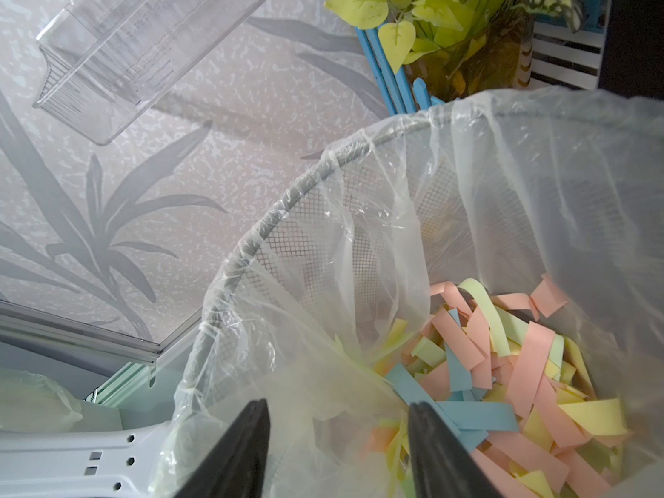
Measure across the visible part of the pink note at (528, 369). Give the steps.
True size ≈ 7.0 cm
Opposite edges: (514, 410), (543, 327)
Size in the image = √((543 − 514)² + (410 − 327)²) = 88 px
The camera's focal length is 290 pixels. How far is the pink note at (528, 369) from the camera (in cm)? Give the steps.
Depth = focal length × true size ÷ size in the image = 290 × 7.0 ÷ 88 = 23.1 cm
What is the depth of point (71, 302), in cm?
49.4
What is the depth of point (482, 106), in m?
0.134
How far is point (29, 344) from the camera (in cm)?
49.3
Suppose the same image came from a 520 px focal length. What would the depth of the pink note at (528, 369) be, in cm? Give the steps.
Depth = focal length × true size ÷ size in the image = 520 × 7.0 ÷ 88 = 41.4 cm
